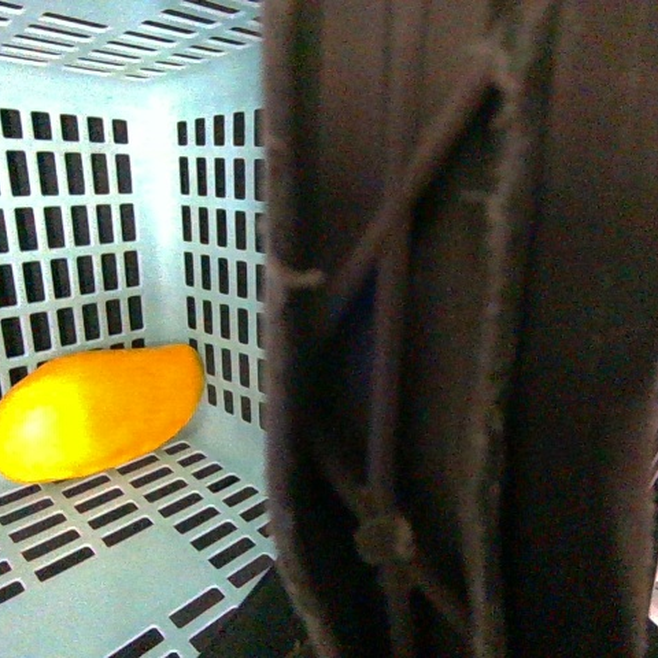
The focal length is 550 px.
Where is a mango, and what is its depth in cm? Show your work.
Location: (89, 413)
Opposite edges: (83, 351), (102, 471)
Span in the image = sqrt((102 - 83)^2 + (471 - 351)^2) = 121 px
Real span: about 6.4 cm
Depth = focal length * real span / span in the image = 550 * 6.4 / 121 = 29.1 cm
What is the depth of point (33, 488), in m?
0.287
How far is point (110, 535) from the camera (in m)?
0.257
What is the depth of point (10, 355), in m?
0.275
